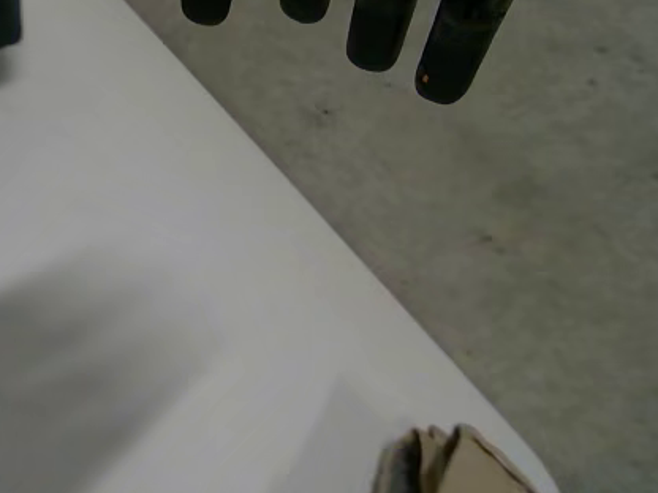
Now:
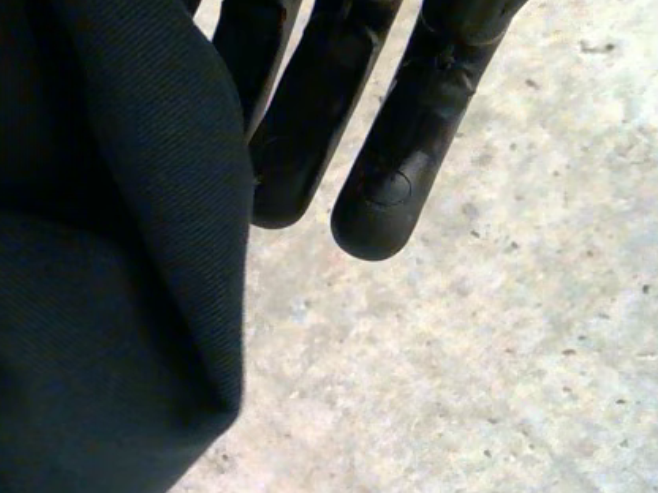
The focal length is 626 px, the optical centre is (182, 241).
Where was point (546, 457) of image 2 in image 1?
[653, 80]
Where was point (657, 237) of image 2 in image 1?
out of view
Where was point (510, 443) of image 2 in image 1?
[617, 70]
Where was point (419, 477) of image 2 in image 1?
[519, 113]
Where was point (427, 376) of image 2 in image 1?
[539, 11]
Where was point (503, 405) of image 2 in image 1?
[617, 32]
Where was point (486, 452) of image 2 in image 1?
[590, 82]
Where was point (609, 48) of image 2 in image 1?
out of view
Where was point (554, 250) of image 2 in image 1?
out of view
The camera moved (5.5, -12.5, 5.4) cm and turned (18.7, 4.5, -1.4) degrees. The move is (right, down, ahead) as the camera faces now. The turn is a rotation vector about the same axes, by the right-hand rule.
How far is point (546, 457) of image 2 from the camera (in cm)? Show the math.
Match in image 1: (653, 80)
Lens distortion: too large to triangulate
Depth by eye ≈ 50.7 cm
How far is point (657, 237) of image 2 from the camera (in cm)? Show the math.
Match in image 1: out of view, so can't triangulate
Depth by eye ≈ 49.0 cm
